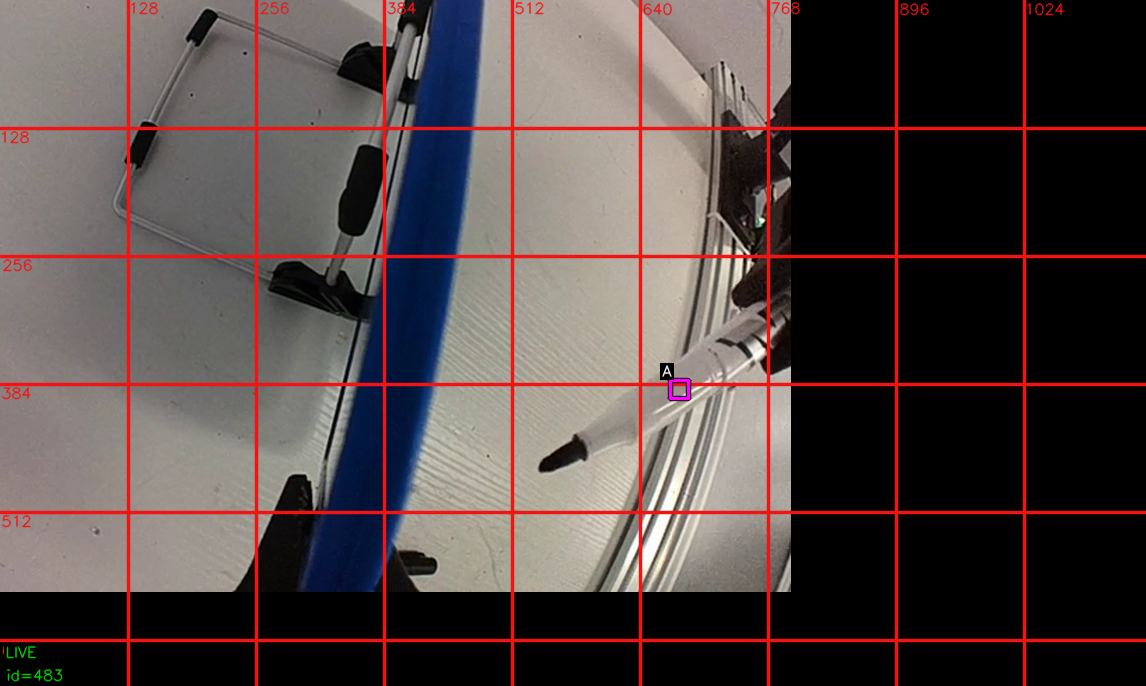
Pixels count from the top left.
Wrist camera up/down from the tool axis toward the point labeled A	up
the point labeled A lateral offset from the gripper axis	0.058 metres to the right
